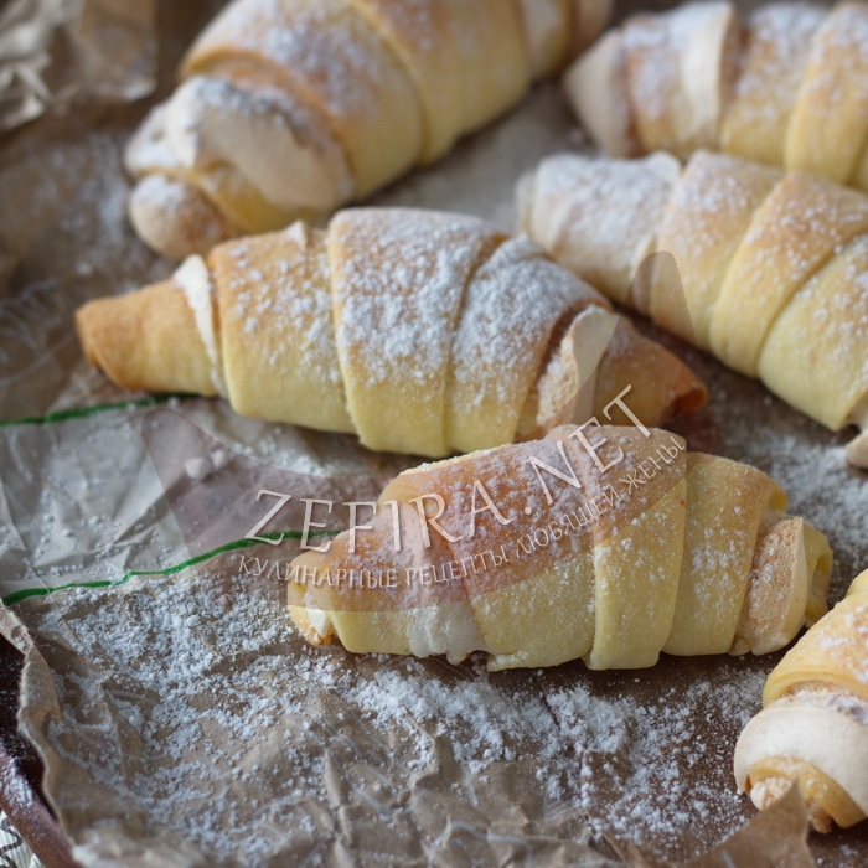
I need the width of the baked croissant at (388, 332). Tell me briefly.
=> 3.8 cm, roughly.
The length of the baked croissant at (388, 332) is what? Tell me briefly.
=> It measures roughly 9.7 cm.
